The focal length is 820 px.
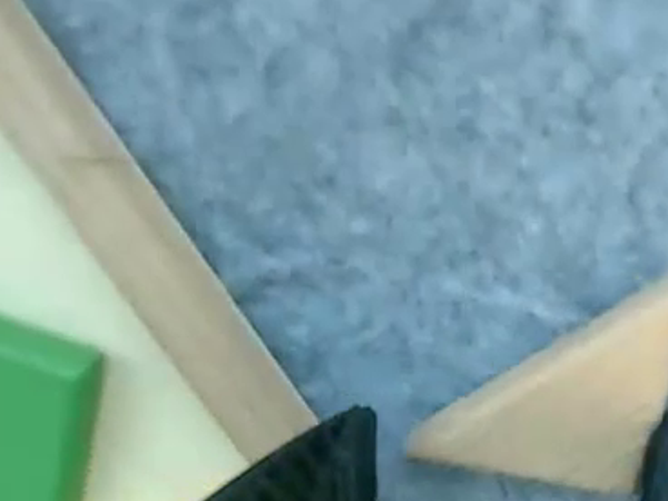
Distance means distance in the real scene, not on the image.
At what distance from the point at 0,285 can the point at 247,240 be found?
39 millimetres

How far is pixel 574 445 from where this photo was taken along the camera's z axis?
111 mm

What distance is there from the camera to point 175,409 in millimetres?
131

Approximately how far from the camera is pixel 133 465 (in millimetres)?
136

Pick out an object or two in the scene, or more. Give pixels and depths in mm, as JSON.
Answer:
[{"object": "tan triangle", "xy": [574, 389], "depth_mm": 108}, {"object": "carpet", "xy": [552, 62], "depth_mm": 106}, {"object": "tray", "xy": [80, 171], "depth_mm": 116}]

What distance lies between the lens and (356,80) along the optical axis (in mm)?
112

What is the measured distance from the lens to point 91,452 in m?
0.137

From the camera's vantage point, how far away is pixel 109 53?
12.0 cm

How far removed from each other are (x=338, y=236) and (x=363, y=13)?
31 mm

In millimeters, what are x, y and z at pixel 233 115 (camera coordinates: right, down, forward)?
(-14, -19, 118)

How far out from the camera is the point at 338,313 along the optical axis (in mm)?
123

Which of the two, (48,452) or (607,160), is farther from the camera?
(48,452)

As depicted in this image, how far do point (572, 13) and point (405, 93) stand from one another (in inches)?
0.94

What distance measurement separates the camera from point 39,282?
5.11 inches

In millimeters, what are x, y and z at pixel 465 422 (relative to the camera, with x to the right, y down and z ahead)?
(19, 24, 115)
